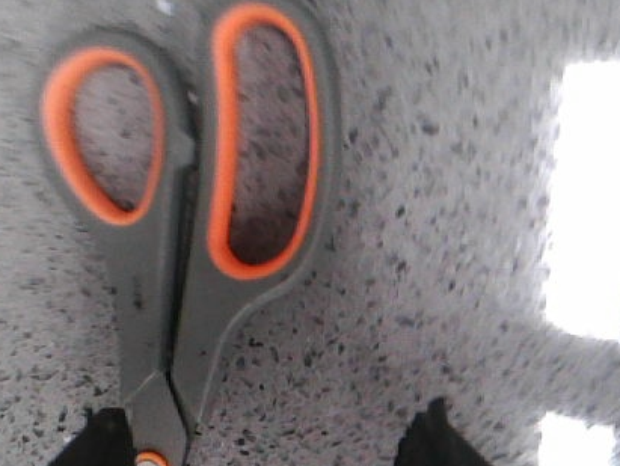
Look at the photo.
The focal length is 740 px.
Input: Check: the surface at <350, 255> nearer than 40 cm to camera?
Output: Yes.
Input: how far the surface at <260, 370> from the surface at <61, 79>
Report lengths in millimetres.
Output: Around 90 mm, point to point.
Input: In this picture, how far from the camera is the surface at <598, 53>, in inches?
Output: Maybe 6.9 in.
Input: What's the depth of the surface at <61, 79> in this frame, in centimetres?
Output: Roughly 18.7 cm.
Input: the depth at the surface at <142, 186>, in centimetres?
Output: Somewhere near 19.3 cm.
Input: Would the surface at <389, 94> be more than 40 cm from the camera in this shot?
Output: No.
